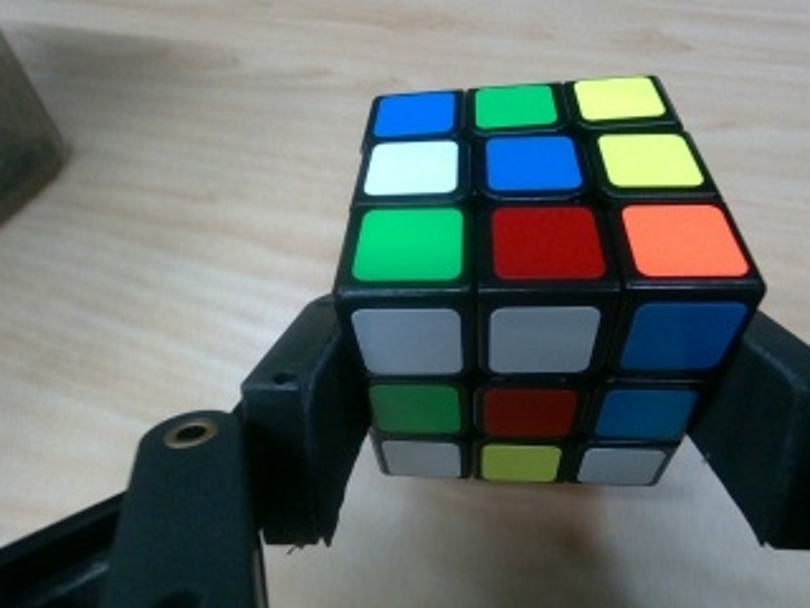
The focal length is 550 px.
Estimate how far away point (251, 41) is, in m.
0.28
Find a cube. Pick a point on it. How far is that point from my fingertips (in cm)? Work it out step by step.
Where the fingertips would meet: at (513, 346), depth ≈ 11.2 cm
Cube: at (542, 254), depth ≈ 7.1 cm
Ahead = object depth - fingertip depth = 7.1 - 11.2 = -4.1 cm
Right of the fingertips ≈ 0.1 cm
Down from the fingertips ≈ -1.5 cm
Total distance = sqrt(ahead^2 + right^2 + down^2) = sqrt((-4.1)^2 + 0.1^2 + (-1.5)^2) = 4.4 cm
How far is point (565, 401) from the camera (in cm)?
8.4
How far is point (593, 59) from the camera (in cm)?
26.0
